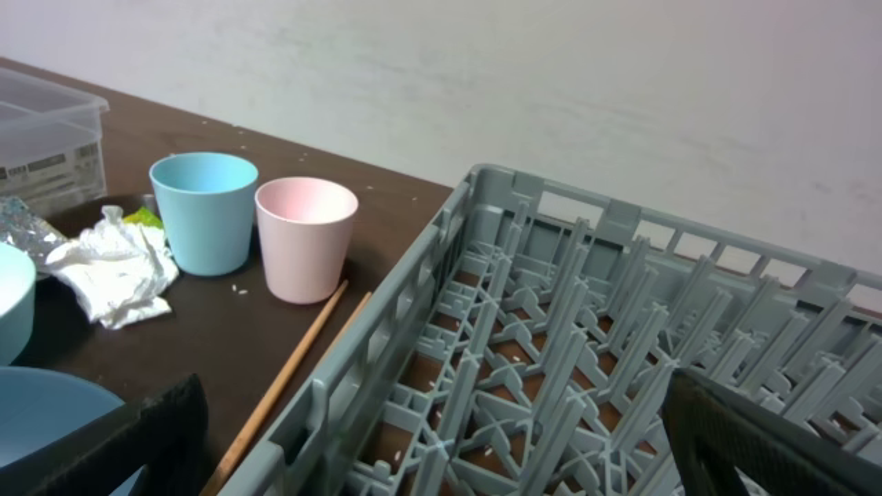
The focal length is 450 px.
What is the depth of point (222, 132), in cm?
64.5
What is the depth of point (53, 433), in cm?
20.8
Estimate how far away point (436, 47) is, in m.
0.56
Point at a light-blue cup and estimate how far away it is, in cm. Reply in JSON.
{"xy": [203, 181], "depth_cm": 37.1}
